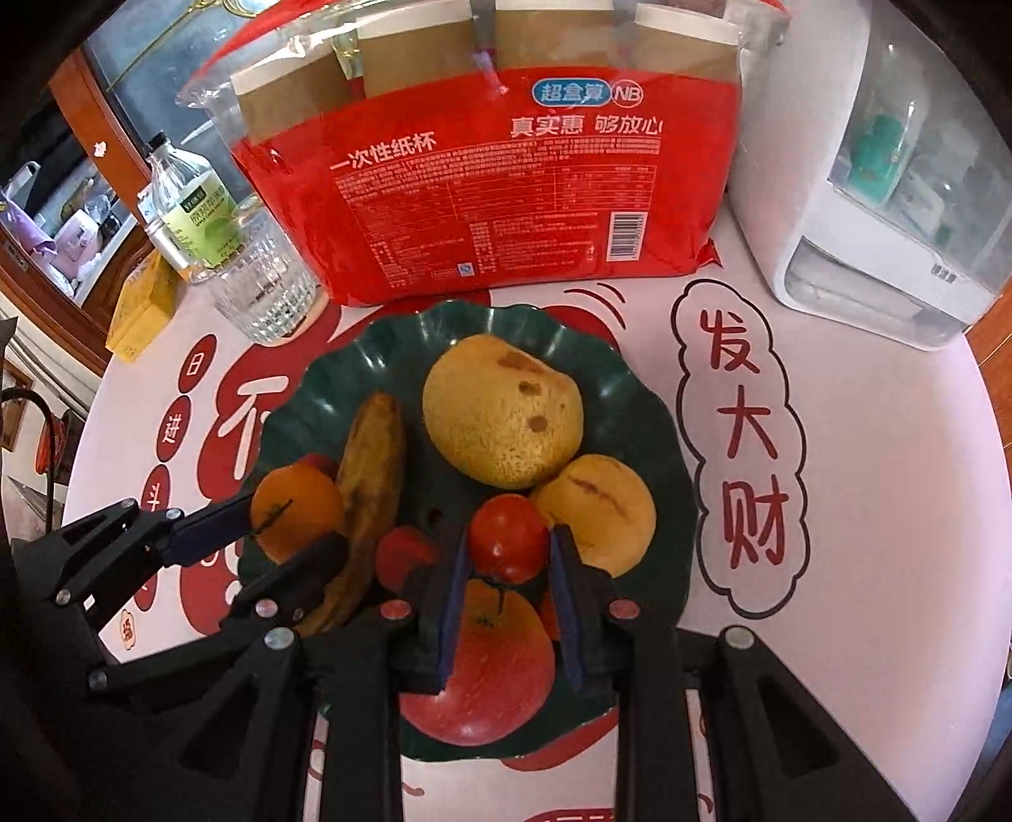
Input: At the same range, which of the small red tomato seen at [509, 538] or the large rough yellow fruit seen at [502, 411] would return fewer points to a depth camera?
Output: the small red tomato
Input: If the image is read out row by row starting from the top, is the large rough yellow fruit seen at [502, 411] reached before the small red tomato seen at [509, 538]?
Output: yes
